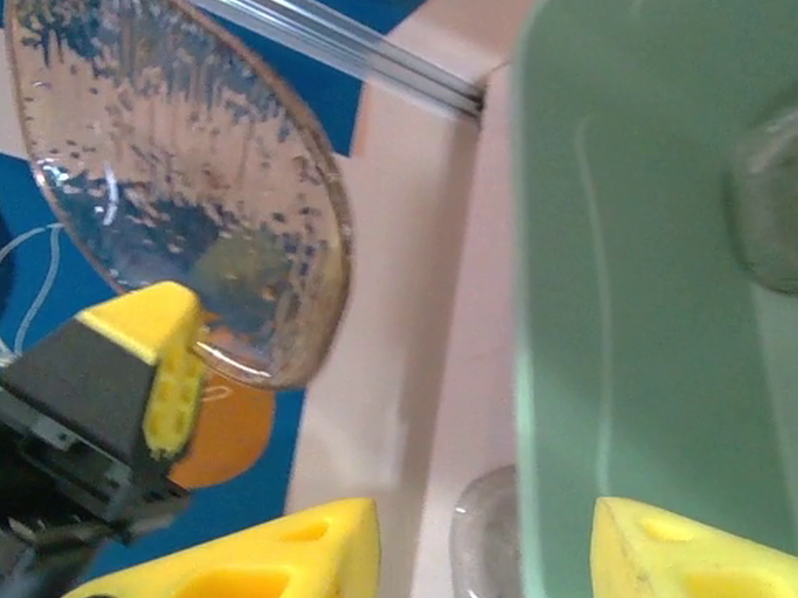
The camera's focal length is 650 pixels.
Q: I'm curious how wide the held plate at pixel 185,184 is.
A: 5.8 in
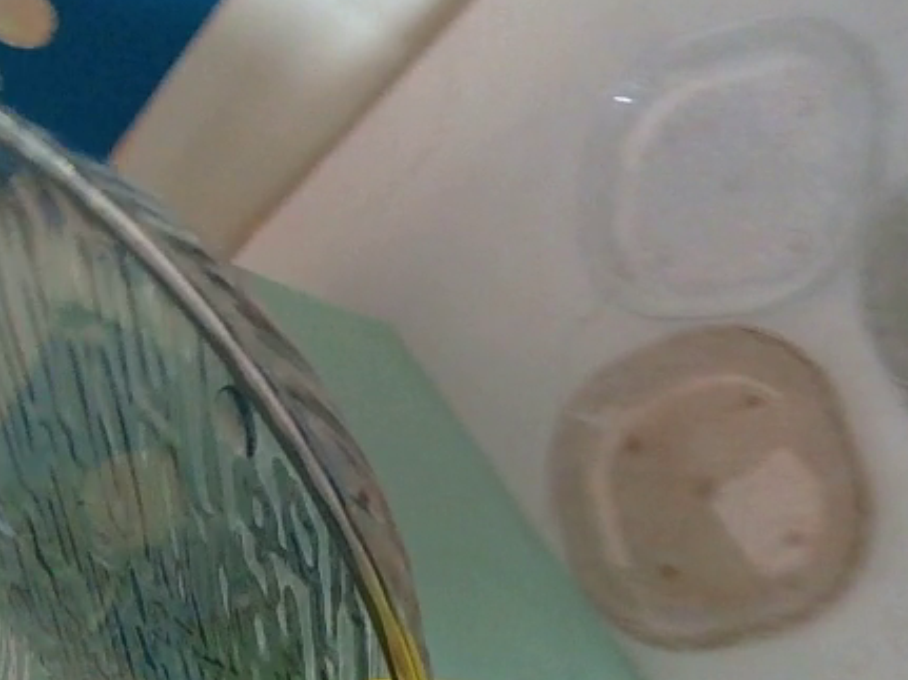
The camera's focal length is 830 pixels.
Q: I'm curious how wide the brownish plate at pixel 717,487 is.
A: 5.7 in
